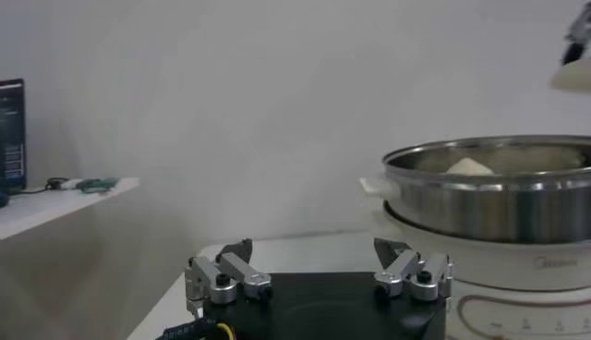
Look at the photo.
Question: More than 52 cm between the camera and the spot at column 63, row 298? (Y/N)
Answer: Y.

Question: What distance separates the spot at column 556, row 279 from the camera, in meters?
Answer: 0.308 m.

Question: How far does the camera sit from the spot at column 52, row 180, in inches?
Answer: 25.4 in.

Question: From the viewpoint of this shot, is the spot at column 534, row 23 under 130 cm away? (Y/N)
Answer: Y.

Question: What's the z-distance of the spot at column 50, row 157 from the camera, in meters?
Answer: 0.788 m.

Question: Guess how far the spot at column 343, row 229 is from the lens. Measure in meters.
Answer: 0.765 m.

